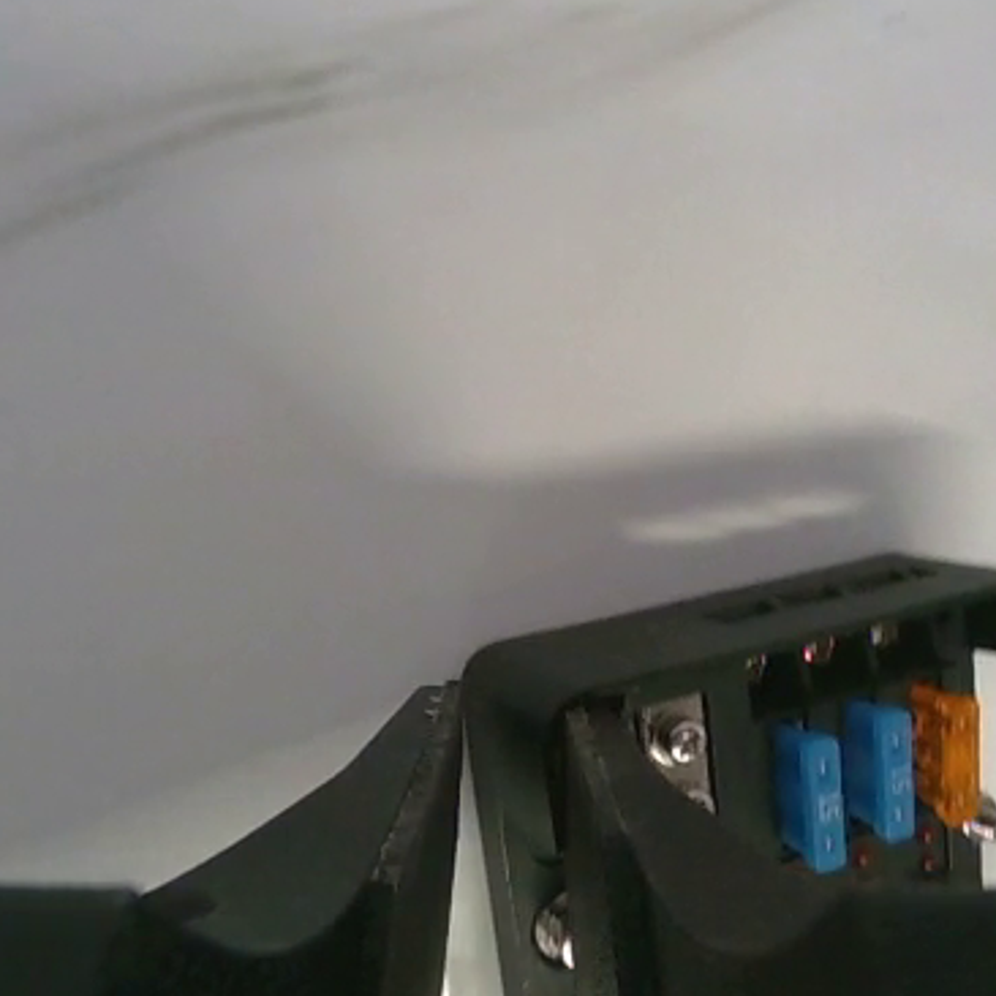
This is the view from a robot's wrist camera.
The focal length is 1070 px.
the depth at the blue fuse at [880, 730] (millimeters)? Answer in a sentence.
The blue fuse at [880, 730] lies at roughly 155 millimetres from the camera.
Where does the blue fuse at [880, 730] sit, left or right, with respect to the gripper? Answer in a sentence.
Compared with the jaws, the blue fuse at [880, 730] is off to the right.
